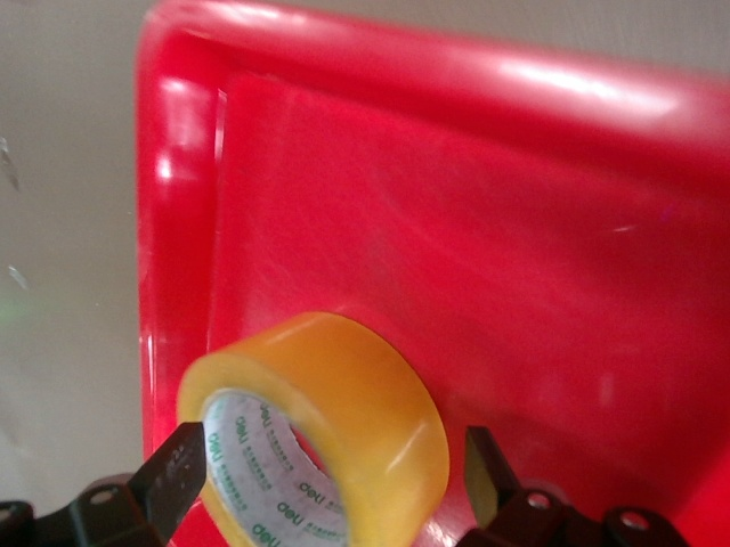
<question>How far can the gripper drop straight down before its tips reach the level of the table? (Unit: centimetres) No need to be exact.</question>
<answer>3</answer>
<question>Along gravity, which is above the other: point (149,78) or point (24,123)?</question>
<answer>point (149,78)</answer>
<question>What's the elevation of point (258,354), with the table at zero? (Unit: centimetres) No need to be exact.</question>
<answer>4</answer>
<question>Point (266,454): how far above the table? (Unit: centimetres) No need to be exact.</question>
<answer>2</answer>
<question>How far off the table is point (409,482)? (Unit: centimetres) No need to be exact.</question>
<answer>3</answer>
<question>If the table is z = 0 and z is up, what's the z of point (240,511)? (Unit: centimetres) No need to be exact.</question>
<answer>4</answer>
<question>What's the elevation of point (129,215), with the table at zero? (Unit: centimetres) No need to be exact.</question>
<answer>0</answer>
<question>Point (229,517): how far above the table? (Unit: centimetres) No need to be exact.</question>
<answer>5</answer>
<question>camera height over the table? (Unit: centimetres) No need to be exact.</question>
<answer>14</answer>
